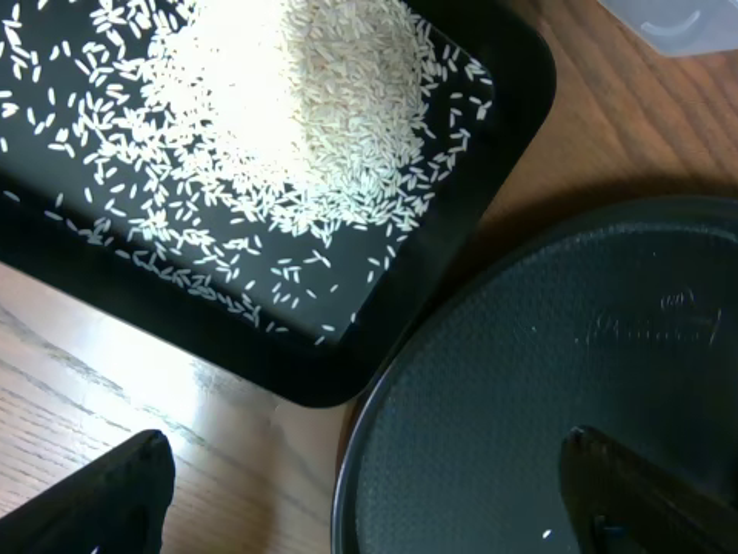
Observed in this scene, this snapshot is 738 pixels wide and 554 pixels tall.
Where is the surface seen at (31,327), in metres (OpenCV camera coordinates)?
(-0.161, 0.024, 0.235)

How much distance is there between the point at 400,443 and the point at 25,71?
0.253 m

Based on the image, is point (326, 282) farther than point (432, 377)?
No

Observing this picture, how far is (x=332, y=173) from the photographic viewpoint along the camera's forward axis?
0.238m

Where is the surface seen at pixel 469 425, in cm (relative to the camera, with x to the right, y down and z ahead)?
(5.8, 8.5, 28.7)

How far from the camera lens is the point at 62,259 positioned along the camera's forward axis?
0.215 m

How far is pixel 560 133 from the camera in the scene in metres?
0.255

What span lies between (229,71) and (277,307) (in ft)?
0.365

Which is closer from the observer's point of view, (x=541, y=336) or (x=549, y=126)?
(x=549, y=126)

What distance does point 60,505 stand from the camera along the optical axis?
0.064 meters

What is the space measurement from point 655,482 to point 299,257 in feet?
0.643

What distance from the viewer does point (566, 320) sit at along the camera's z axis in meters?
0.279

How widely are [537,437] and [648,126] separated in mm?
185

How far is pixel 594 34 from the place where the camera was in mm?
245

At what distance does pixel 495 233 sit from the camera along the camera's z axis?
26.4cm

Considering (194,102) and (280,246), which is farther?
(280,246)

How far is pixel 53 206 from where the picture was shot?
0.222 metres
